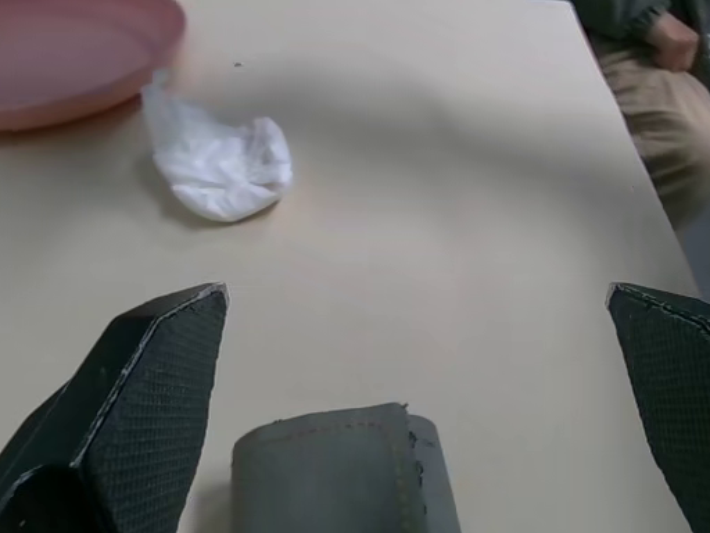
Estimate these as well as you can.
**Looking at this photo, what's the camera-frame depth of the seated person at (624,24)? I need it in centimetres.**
87.7 cm

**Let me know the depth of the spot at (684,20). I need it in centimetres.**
90.0 cm

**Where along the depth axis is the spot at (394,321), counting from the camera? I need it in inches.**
9.0 in

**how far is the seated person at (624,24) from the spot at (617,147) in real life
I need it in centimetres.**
70.2 cm

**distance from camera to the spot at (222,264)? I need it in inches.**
9.9 in

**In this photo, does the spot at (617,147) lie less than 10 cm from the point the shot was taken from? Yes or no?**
no

